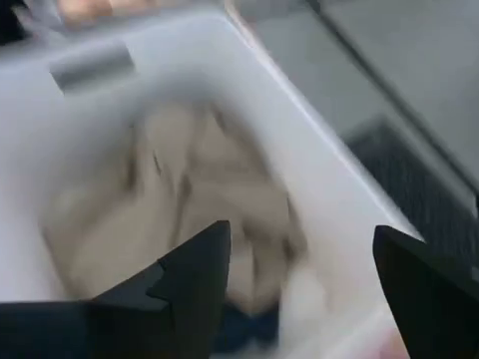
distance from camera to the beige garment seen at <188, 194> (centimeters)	35.2
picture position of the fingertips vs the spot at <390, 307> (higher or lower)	higher
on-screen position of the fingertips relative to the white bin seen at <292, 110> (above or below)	below
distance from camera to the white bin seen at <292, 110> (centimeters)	32.3
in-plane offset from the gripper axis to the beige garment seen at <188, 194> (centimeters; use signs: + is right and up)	(-10.3, -8.1)
